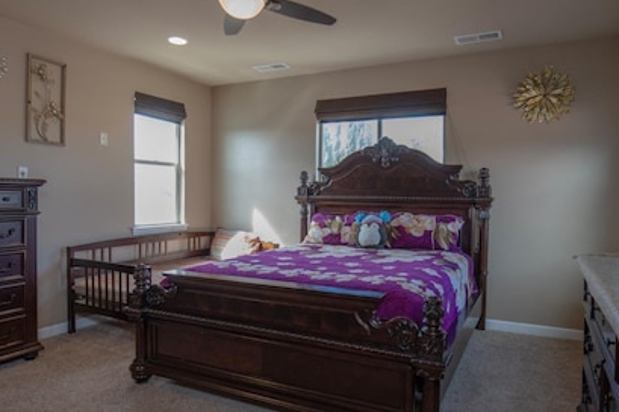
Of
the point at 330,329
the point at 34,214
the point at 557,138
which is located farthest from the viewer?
the point at 557,138

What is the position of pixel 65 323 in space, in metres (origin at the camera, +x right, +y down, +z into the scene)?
(-2.26, 1.08, 4.22)

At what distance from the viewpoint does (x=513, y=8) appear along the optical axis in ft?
11.0

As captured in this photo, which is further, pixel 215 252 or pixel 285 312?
pixel 215 252

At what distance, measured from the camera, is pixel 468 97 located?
4.46m

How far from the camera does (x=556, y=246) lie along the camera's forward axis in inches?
164

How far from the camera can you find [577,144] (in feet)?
13.3

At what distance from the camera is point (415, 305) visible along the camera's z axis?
244 centimetres

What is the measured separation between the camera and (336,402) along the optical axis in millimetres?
2520

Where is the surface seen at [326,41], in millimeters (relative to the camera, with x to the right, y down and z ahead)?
(155, -1523, 4126)

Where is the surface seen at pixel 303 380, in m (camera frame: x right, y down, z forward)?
(-0.03, 1.00, 2.61)

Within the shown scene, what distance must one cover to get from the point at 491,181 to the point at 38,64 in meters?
4.28

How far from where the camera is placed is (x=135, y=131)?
489cm

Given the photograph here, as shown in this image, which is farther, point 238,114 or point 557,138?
point 238,114

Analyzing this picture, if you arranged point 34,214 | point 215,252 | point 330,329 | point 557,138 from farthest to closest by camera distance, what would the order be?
point 215,252, point 557,138, point 34,214, point 330,329

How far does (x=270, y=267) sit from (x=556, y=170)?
2.83 meters

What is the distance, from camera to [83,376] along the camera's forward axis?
10.6ft

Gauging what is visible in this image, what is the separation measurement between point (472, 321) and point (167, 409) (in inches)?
100

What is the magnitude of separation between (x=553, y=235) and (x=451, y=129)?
1380mm

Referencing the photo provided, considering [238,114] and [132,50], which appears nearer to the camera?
[132,50]

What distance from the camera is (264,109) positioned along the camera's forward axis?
557 centimetres

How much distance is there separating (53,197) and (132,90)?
56.3 inches

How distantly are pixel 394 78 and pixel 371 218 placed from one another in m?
1.61
